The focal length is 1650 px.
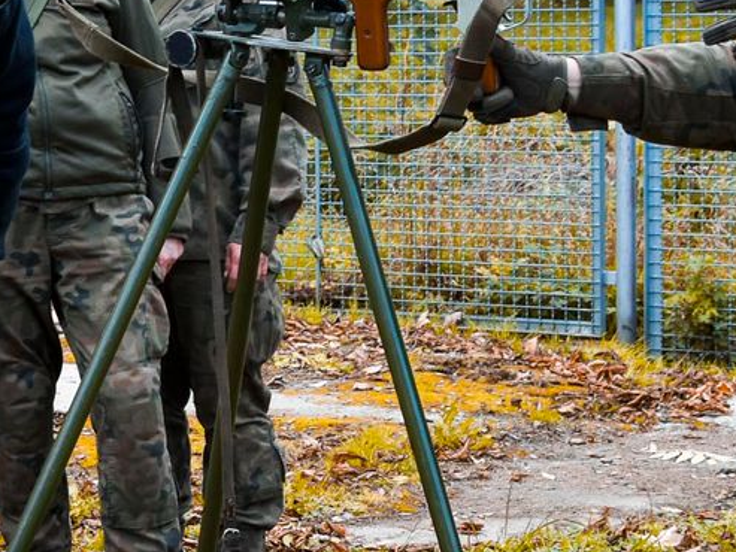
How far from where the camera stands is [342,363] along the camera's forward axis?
8.24 m

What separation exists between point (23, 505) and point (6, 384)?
0.39 m

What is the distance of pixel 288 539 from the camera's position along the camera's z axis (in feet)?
19.2

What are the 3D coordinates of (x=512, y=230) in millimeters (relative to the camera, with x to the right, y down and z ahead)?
(755, -238, 8597)

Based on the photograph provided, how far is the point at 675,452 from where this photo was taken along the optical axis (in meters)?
6.87

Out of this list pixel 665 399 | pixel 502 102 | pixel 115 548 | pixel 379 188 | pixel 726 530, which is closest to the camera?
pixel 502 102

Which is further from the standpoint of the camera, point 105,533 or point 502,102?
point 105,533

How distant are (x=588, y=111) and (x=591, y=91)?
4 centimetres

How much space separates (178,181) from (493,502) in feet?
11.2

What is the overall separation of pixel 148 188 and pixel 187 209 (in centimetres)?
25

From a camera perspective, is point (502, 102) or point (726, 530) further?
point (726, 530)

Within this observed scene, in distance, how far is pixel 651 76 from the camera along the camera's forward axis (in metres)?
3.38

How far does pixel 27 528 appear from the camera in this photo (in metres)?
3.16

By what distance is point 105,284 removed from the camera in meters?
4.83

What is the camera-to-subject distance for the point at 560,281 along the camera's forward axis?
8.57m

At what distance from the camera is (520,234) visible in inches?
339

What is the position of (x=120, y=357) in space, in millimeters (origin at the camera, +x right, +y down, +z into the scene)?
(-714, 234, 4765)

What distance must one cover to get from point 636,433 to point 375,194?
2.42 m

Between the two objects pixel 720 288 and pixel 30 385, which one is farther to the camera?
pixel 720 288

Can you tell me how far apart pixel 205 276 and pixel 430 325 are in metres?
3.54

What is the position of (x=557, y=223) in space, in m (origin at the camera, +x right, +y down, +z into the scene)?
(0.98, -0.27, 8.51)

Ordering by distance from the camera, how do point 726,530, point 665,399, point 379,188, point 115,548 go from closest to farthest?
point 115,548 < point 726,530 < point 665,399 < point 379,188

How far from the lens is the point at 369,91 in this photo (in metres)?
8.98
